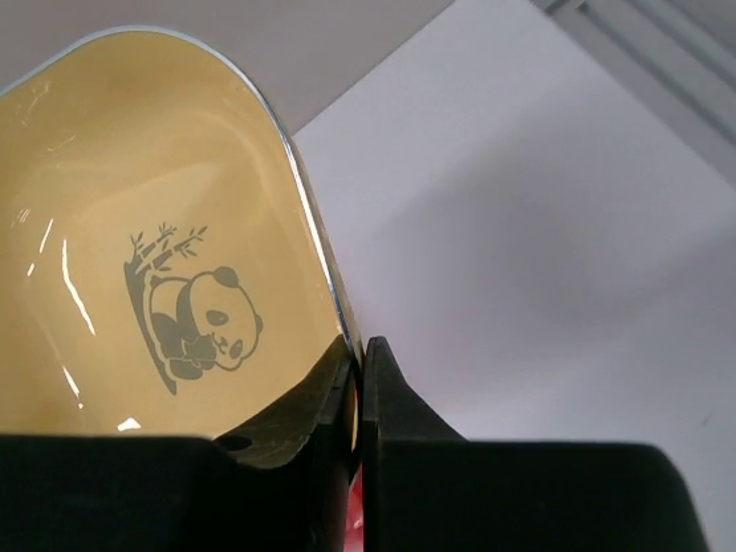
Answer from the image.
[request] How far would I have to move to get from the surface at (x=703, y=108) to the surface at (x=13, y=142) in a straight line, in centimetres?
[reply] 41.6 cm
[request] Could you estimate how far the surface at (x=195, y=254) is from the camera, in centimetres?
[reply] 18.6 cm
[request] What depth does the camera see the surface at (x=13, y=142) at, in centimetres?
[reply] 17.8 cm
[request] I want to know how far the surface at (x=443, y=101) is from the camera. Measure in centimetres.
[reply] 43.7 cm
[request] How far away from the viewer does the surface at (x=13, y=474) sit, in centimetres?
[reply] 3.3 cm
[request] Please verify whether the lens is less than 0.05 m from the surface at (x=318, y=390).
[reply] no
